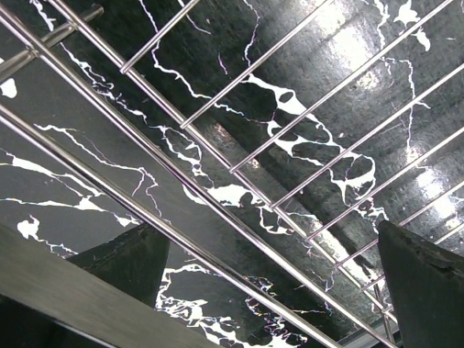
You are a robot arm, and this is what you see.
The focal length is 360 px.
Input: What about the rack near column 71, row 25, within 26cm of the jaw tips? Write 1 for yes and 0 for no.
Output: 1
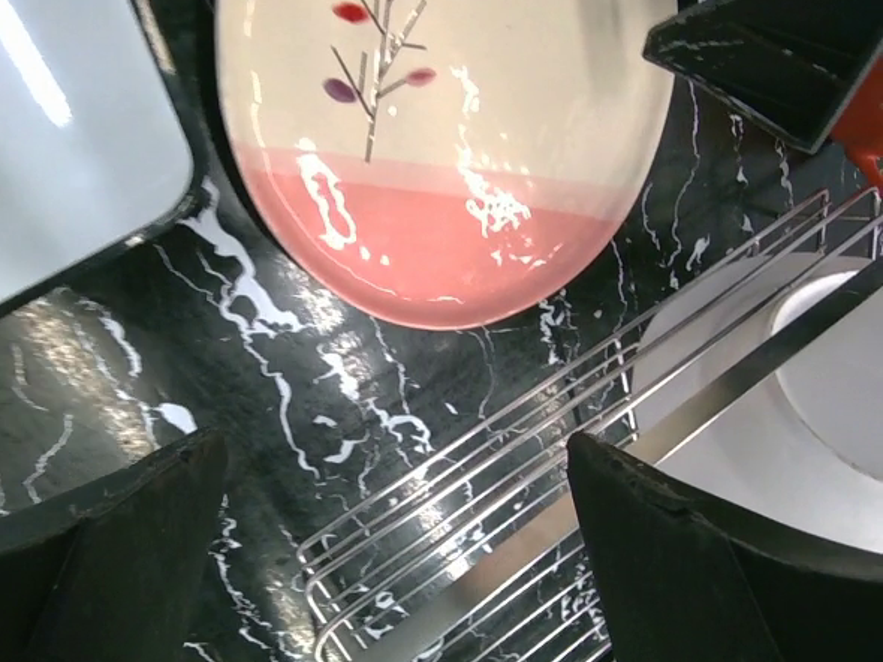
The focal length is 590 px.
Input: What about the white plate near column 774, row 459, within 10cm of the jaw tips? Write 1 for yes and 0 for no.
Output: 0
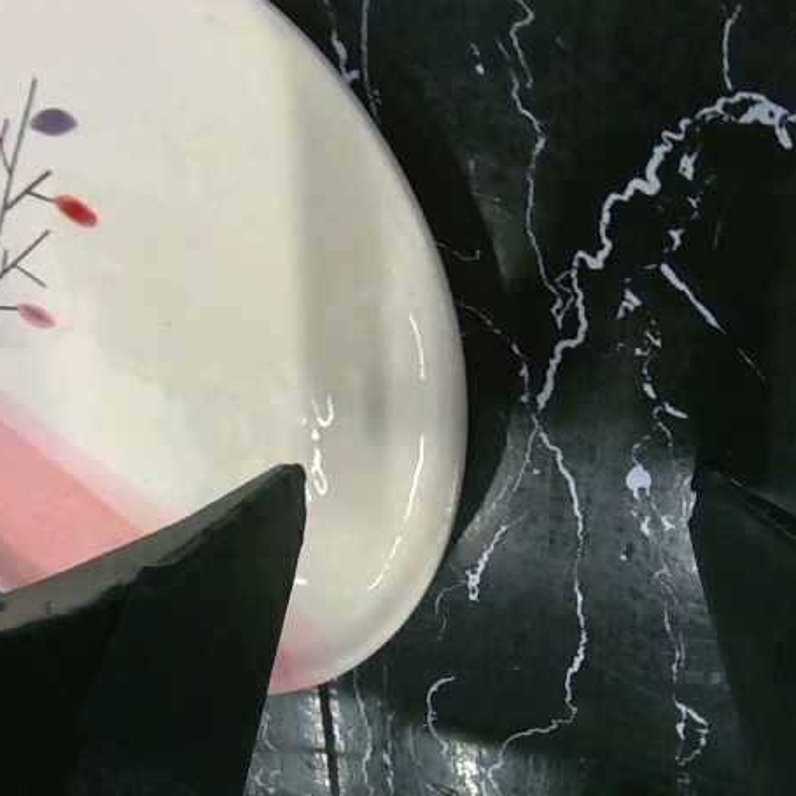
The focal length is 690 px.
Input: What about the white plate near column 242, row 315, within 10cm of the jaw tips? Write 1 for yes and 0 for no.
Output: 1
